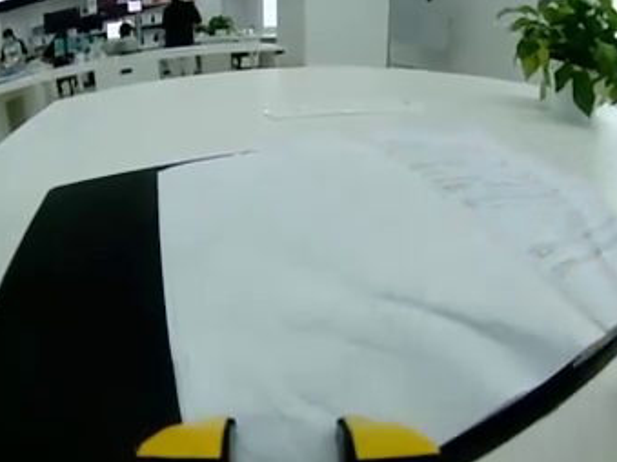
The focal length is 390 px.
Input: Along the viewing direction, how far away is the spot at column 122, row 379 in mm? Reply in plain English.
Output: About 132 millimeters.
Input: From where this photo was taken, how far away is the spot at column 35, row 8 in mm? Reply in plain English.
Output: About 4426 millimeters.
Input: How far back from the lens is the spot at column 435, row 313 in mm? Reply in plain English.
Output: Close to 163 millimeters.
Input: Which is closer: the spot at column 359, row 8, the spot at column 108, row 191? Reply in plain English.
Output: The closer one is the spot at column 108, row 191.
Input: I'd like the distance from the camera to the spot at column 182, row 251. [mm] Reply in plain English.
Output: About 211 millimeters from the camera.
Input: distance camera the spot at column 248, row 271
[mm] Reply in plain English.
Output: The depth is 194 millimeters.
